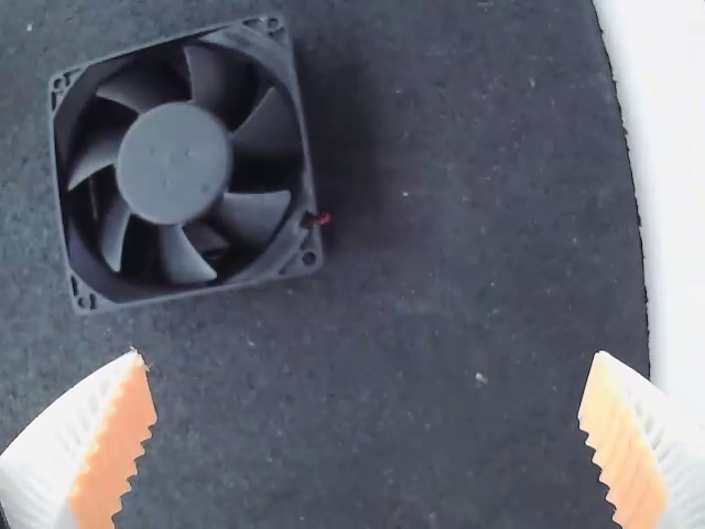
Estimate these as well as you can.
In this picture, how far from the camera is the spot at (x=47, y=282)?
[A] 0.227 meters
[B] 0.051 meters
[C] 0.108 meters
[D] 0.024 meters
Answer: [A]
For the log: distance between the spot at (x=199, y=420) and the spot at (x=205, y=254)?
[A] 0.075 meters
[B] 0.042 meters
[C] 0.024 meters
[D] 0.133 meters
Answer: [A]
Can you measure the spot at (x=646, y=119) to the spot at (x=47, y=282)?
[A] 0.137 meters
[B] 0.261 meters
Answer: [B]
Tell me the distance from the viewpoint to the spot at (x=573, y=413).
[A] 0.238 meters
[B] 0.372 meters
Answer: [A]
Estimate the distance that separates the spot at (x=308, y=288) and the spot at (x=573, y=413).
[A] 0.233 meters
[B] 0.123 meters
[C] 0.065 meters
[D] 0.034 meters
Answer: [B]
Can you tell how far the spot at (x=199, y=420) is from the camera?
[A] 0.511 meters
[B] 0.234 meters
[C] 0.346 meters
Answer: [B]
Find out if the spot at (x=646, y=119) is farther than 0.1 meters from the camera
[A] No
[B] Yes
Answer: [B]
